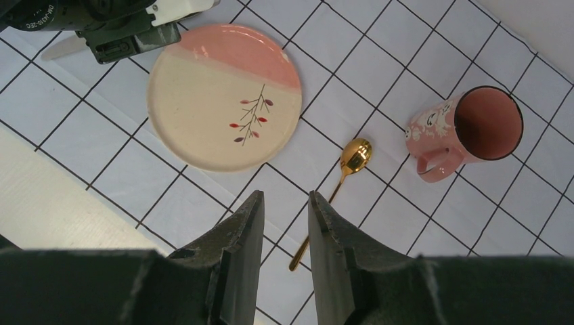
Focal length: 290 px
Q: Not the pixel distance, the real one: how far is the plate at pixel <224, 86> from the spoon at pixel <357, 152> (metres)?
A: around 0.207 m
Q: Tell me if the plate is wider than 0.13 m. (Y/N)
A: Y
